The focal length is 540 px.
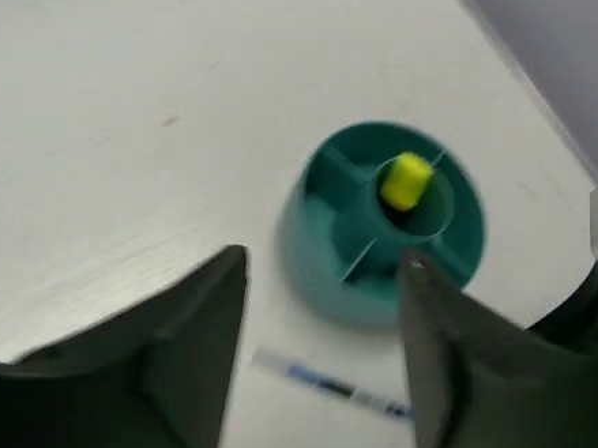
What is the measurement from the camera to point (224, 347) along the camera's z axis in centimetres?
12.7

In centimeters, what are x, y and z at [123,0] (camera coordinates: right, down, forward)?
(-16.1, -20.5, 49.2)

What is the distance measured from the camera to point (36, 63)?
0.452m

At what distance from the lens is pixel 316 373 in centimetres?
42.6

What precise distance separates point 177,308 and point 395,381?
373 millimetres

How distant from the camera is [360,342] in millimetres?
443

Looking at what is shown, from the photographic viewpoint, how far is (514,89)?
23.01 inches

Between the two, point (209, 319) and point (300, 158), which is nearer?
point (209, 319)

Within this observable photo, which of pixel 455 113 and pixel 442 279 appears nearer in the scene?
pixel 442 279

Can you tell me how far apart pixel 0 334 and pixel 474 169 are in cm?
43.1

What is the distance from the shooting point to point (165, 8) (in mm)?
501

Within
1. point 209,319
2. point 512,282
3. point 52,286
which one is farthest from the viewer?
point 512,282

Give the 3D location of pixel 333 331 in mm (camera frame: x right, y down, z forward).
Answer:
(29, 87, 440)

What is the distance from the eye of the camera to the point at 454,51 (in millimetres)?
580

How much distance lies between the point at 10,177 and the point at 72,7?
0.168 meters

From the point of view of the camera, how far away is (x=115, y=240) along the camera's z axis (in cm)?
42.2

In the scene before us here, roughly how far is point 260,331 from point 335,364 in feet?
0.216

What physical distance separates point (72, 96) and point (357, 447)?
1.193ft

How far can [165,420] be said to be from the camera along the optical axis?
0.288 ft

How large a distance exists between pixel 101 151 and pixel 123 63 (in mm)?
87

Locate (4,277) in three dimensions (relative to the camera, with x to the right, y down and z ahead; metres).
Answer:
(-0.207, 0.037, 0.395)

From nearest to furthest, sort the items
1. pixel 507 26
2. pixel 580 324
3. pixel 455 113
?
pixel 580 324 → pixel 455 113 → pixel 507 26
